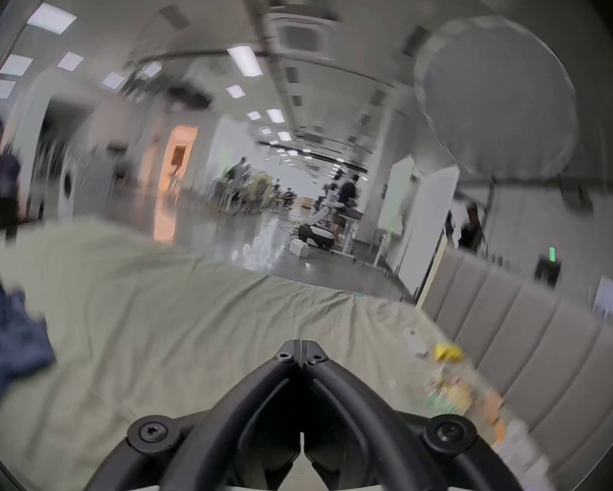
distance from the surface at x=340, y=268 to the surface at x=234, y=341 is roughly 2.0 meters
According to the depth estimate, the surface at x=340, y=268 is 2.4 meters from the camera.
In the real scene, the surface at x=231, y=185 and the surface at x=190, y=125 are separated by 2.8 meters, point to point.
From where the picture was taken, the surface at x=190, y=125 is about 5.8 meters away.
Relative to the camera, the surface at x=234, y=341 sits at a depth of 0.4 meters.
